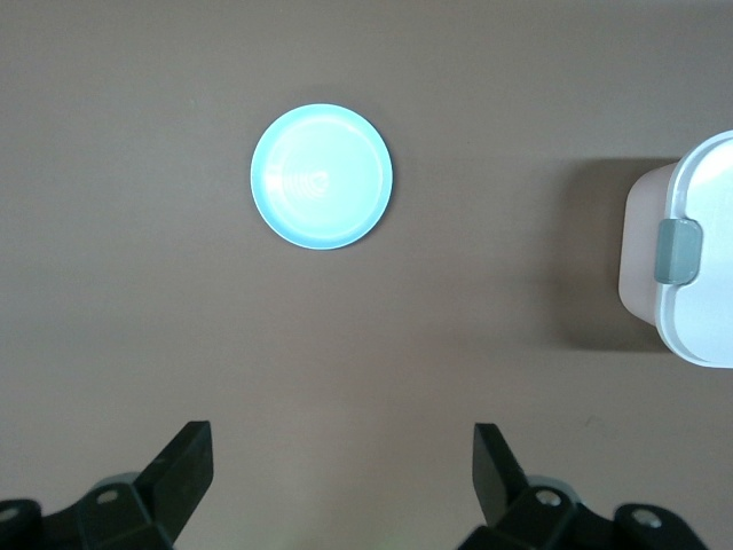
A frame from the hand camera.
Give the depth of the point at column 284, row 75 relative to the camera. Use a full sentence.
The depth at the point at column 284, row 75 is 58 cm.
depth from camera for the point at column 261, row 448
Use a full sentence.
Along the camera's viewing axis, the point at column 261, row 448 is 65 cm out.
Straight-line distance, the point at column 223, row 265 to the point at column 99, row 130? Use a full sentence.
Between the point at column 223, row 265 and the point at column 99, row 130, the distance is 25 cm.
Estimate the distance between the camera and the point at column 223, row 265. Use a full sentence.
The depth of the point at column 223, row 265 is 62 cm.
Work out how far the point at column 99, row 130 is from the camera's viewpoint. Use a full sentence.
Seen from the camera, the point at column 99, row 130 lies at a depth of 60 cm.
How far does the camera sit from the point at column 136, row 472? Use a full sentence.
The depth of the point at column 136, row 472 is 67 cm.
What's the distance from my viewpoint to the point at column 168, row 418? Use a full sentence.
The point at column 168, row 418 lies at roughly 65 cm from the camera.
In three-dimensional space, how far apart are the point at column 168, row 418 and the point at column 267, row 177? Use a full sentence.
The 3D distance between the point at column 168, row 418 and the point at column 267, row 177 comes to 38 cm.
